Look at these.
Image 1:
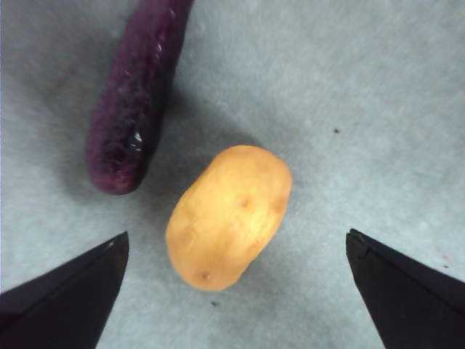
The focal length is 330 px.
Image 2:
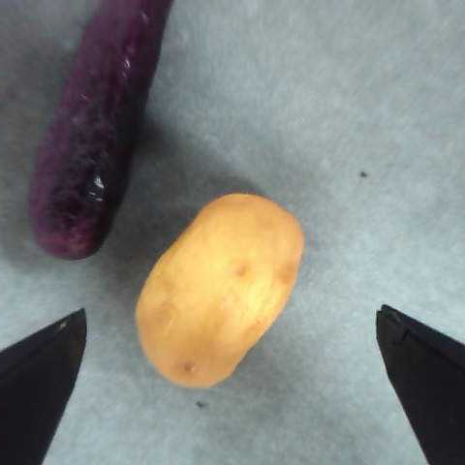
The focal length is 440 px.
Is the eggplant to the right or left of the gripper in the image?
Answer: left
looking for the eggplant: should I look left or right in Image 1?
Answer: left
